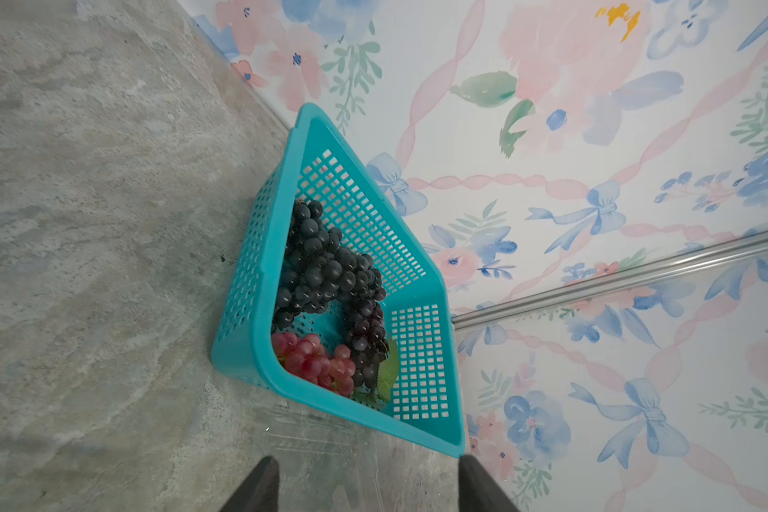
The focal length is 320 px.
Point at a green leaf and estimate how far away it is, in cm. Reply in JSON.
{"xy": [489, 89], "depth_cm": 43.5}
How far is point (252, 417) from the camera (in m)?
0.278
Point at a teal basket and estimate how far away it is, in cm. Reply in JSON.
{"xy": [321, 172], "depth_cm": 35.3}
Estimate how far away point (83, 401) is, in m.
0.187
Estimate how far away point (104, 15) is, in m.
0.261
